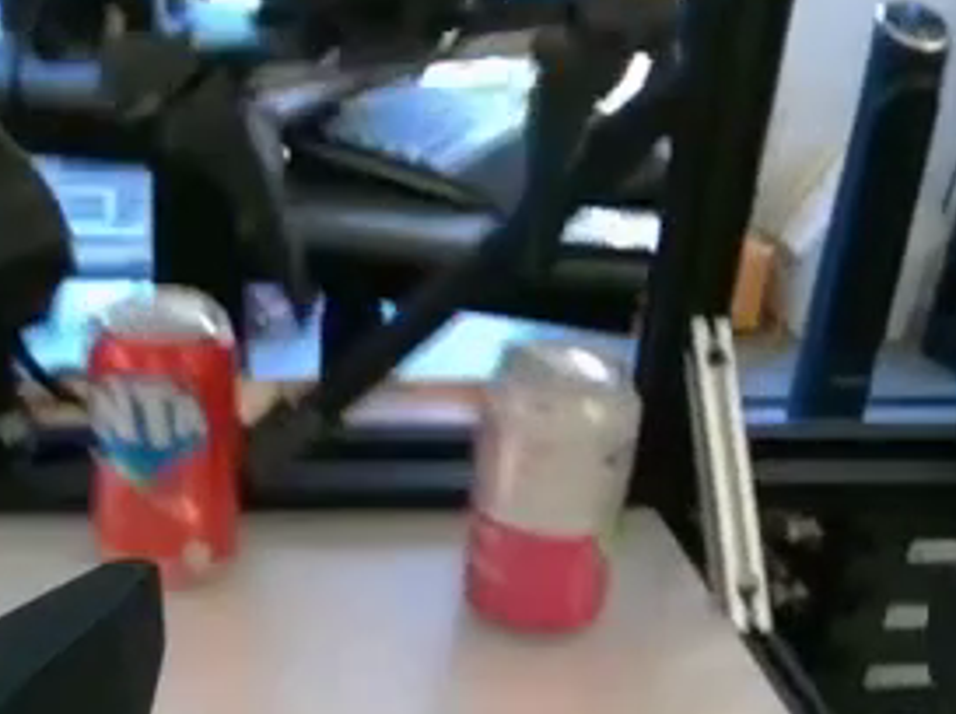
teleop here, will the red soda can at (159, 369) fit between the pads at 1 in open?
No.

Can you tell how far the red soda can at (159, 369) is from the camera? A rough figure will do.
About 47 cm.

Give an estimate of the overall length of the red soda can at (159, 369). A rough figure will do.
About 13 cm.

